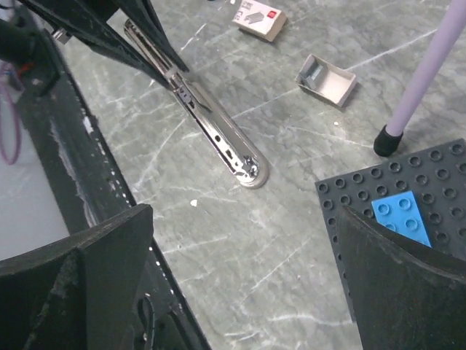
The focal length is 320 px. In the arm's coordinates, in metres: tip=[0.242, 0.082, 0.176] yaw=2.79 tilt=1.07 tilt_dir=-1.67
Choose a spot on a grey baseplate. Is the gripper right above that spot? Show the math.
Grey baseplate: pixel (433, 171)
Spot straight below the gripper: (324, 215)
Gap right in the picture ≈ 0.094 m
Gap up in the picture ≈ 0.034 m
Picture right, in the arm's axes = (cos(yaw), sin(yaw)) = (cos(2.79), sin(2.79)) = (-0.939, 0.344)
Picture up, in the arm's axes = (-sin(yaw), cos(yaw)) = (-0.344, -0.939)
Move = gap right · picture right + gap up · picture up = 0.094 · (-0.939, 0.344) + 0.034 · (-0.344, -0.939) = (-0.100, 0.000) m
Target = tip + move = (0.242, 0.082) + (-0.100, 0.000) = (0.142, 0.082) m
Distance to move = √((-0.100)² + 0.000²) = 0.100 m
Lined up (within 0.02 m)? 0.100 ≥ 0.02, so no
